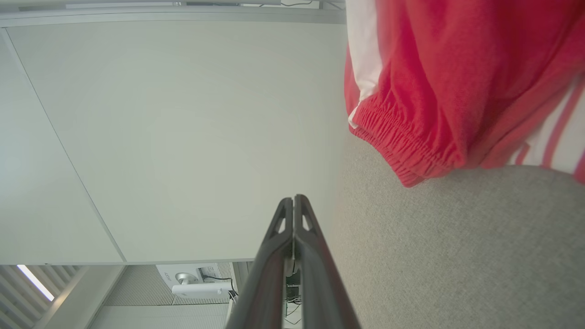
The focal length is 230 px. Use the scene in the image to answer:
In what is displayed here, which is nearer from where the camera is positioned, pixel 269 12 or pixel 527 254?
pixel 527 254

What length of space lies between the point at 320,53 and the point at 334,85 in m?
0.099

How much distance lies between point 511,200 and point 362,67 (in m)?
0.135

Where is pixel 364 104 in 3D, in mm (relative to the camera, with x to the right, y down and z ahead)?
(56, -44, 170)

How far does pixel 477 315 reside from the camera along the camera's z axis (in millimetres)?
141

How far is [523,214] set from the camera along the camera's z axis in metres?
0.112

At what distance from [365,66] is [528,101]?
0.112 meters

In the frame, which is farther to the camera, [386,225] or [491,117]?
[386,225]

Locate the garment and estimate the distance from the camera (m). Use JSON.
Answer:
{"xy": [456, 82], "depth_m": 0.105}

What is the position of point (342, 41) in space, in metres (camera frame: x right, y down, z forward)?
(0.141, -0.333, 0.613)

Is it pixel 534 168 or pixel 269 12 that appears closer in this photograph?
pixel 534 168

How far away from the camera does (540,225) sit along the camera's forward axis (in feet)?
0.345

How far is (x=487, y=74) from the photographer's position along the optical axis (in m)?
0.098

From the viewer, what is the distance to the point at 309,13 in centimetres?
59.3

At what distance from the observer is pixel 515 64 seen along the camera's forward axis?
0.096m

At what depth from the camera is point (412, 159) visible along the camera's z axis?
0.134m

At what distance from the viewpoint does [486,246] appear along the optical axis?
0.134 meters

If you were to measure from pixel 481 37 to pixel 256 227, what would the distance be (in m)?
0.837
